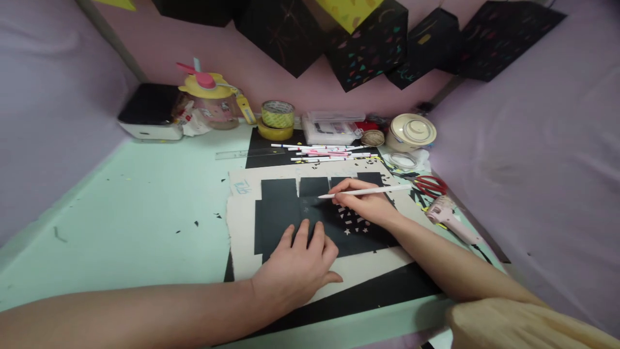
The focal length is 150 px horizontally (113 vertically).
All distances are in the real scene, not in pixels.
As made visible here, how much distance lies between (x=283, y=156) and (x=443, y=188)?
45.0cm

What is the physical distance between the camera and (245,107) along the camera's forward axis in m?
0.41

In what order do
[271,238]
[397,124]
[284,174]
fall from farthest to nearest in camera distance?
[397,124], [284,174], [271,238]

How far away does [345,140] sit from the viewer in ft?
1.46

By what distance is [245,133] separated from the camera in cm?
42.4

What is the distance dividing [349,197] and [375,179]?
0.572 ft

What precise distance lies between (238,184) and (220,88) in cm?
26.3

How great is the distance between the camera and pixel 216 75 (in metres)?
0.32

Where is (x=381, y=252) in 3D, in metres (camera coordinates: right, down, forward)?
(0.122, 0.186, 0.278)

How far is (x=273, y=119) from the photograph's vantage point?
1.224 feet

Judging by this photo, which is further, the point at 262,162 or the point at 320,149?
the point at 320,149

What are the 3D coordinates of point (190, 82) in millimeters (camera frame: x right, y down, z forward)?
(-244, -241, 310)

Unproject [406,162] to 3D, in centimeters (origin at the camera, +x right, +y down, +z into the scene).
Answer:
(27.8, -4.7, 46.1)

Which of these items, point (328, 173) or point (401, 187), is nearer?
point (401, 187)

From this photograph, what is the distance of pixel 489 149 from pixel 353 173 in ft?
0.99

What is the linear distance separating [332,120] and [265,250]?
0.43m

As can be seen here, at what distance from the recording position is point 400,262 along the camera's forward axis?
0.27 m

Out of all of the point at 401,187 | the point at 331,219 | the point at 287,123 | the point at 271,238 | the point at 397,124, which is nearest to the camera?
the point at 401,187

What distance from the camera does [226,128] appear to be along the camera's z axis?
42.3cm

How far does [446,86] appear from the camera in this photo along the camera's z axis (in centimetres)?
42.9

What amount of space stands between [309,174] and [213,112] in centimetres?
29.4

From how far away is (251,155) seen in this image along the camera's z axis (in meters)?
0.38
